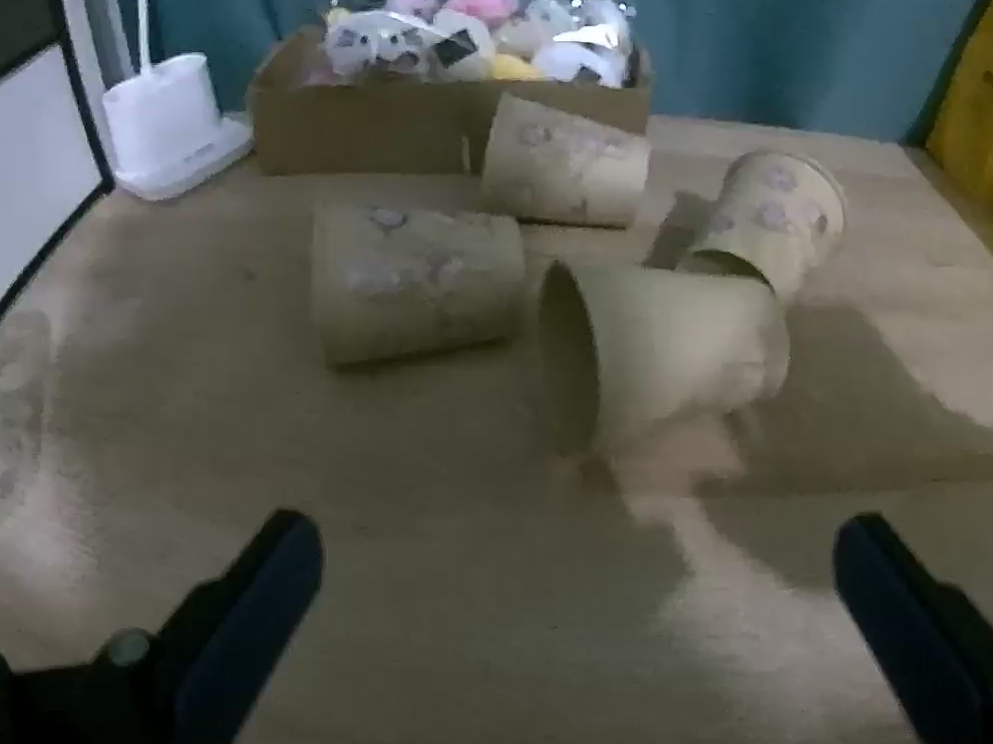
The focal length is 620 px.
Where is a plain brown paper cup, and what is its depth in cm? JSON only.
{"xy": [395, 280], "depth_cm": 22.5}
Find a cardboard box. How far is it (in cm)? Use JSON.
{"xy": [395, 125], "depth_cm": 34.9}
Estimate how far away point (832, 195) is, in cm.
28.3
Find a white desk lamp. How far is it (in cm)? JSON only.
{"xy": [173, 139], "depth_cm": 36.4}
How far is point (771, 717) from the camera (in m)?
0.164
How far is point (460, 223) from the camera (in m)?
0.245
